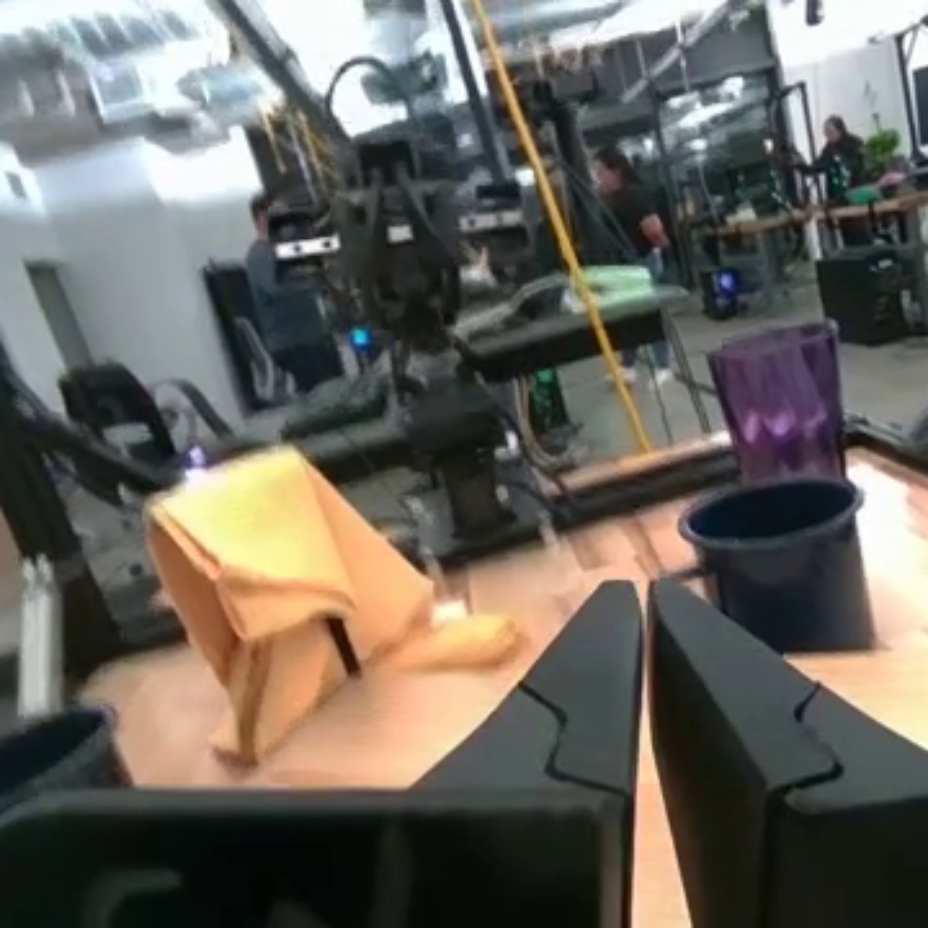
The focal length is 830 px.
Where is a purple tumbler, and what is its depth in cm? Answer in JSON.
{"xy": [774, 369], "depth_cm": 55.4}
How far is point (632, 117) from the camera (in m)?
5.15
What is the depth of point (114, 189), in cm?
461.2
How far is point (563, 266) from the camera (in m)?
1.31
